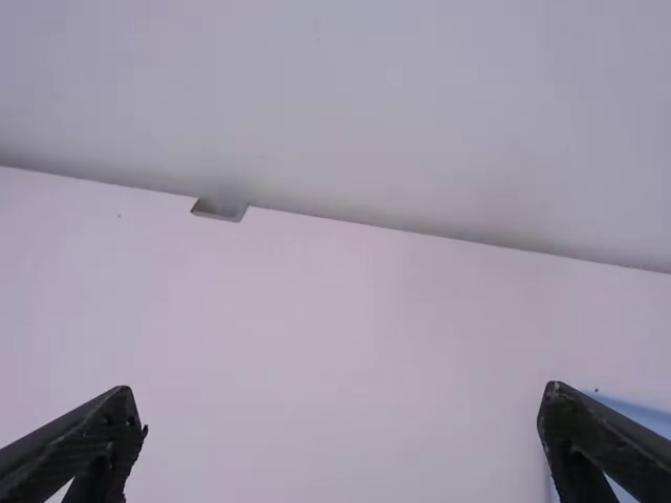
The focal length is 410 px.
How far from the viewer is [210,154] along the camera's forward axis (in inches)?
19.23

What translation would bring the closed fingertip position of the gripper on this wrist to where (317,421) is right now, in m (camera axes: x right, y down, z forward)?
(-0.017, 0.099, 0.237)

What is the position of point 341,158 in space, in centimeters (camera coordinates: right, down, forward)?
(0.5, -10.8, 45.7)

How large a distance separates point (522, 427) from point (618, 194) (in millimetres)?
261

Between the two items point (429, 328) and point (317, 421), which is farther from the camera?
point (429, 328)

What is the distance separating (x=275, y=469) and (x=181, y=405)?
0.095 meters

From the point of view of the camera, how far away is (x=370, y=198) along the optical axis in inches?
19.30

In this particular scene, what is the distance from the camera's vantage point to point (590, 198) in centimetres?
43.0

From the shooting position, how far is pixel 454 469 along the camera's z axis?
0.310 metres

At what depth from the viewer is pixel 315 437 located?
323 mm

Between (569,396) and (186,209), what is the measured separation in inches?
19.03

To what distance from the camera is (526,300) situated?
1.385 ft

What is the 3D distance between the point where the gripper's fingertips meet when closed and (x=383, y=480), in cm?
25.0

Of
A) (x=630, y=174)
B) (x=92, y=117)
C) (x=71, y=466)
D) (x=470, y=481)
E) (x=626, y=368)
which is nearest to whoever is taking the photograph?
(x=71, y=466)

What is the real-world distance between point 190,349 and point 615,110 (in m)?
0.436

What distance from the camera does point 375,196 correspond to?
0.486 m

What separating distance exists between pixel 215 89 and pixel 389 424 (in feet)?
1.193

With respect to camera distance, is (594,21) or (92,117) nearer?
(594,21)

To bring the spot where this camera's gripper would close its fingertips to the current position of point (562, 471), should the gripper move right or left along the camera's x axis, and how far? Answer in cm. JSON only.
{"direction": "right", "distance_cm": 4.6}

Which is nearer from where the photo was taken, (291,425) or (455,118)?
(291,425)

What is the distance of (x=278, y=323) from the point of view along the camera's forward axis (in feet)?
1.291

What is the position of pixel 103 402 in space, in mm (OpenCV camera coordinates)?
(-47, 30, 82)

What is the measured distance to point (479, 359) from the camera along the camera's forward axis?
14.73 inches

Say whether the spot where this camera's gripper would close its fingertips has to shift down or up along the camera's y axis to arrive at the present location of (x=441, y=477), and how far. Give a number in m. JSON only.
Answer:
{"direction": "down", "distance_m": 0.131}

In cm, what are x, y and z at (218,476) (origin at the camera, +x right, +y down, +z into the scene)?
(-8.8, 16.3, 30.2)

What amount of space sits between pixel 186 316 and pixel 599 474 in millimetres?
370

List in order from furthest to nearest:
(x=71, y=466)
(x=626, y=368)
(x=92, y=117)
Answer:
(x=92, y=117) → (x=626, y=368) → (x=71, y=466)
